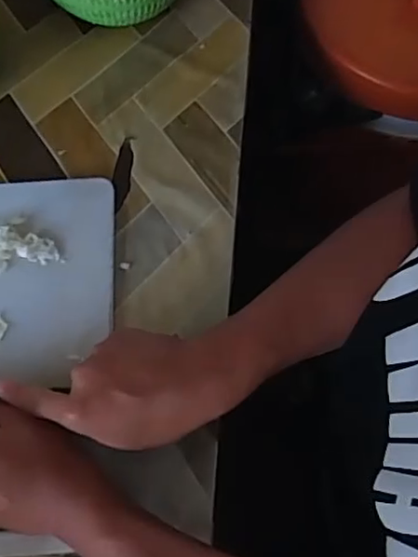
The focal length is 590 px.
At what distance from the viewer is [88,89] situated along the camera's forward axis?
64.4 cm

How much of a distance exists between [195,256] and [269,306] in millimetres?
132

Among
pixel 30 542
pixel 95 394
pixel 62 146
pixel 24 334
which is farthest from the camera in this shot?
pixel 62 146

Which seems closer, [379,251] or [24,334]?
[379,251]

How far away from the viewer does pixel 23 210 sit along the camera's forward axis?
1.896ft

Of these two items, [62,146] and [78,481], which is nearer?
[78,481]

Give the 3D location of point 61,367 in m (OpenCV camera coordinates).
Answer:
(-0.127, 0.076, 0.524)

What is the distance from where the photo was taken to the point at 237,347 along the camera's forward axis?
443 mm

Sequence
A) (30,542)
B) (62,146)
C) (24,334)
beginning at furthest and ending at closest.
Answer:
1. (62,146)
2. (24,334)
3. (30,542)

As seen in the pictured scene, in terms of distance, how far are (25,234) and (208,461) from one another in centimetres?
26.8

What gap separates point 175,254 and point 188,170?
97 mm

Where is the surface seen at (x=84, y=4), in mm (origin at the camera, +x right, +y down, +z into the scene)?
(-134, -294, 608)

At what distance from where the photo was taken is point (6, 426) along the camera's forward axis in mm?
465

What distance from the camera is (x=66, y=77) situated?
25.75 inches

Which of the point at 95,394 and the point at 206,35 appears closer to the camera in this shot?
the point at 95,394

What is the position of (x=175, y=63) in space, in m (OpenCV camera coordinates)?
(-0.038, -0.245, 0.649)

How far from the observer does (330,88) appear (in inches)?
30.03

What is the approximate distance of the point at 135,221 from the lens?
1.899 feet

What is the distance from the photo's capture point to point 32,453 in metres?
0.451

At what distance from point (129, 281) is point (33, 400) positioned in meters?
0.140

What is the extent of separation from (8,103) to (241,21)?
0.287 metres

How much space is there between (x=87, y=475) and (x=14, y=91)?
1.361 ft

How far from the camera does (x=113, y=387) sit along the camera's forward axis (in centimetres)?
43.2
